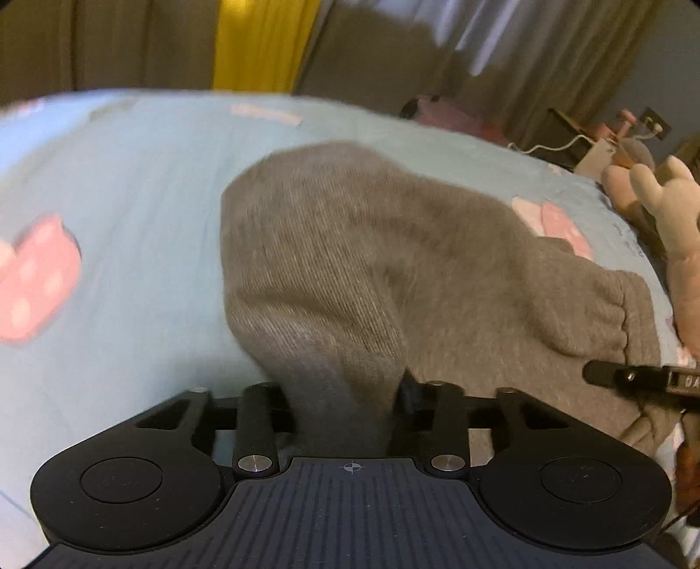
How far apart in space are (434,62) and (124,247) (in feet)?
4.226

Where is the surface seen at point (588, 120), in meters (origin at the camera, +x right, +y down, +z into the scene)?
(1.298, -0.917, 1.249)

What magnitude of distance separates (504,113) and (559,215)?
1161 mm

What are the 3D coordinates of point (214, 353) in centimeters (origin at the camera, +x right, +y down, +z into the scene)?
(-7.5, 3.6, 16.1)

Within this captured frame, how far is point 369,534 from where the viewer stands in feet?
0.138

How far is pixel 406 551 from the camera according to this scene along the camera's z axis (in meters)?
0.038

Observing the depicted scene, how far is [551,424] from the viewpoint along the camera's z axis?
71 millimetres

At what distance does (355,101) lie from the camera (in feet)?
3.659

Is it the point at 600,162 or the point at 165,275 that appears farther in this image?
the point at 600,162

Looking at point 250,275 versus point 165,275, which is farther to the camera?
point 165,275

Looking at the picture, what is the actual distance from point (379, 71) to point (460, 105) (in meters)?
0.400

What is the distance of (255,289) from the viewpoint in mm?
124

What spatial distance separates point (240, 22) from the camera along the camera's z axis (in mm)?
765

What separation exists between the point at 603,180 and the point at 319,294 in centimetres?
88.3

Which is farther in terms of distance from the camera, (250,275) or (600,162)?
(600,162)

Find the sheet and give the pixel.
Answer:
(131, 184)

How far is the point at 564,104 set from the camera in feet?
3.912

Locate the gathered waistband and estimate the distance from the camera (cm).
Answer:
(613, 314), 20.0 cm

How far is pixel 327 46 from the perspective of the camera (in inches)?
36.45
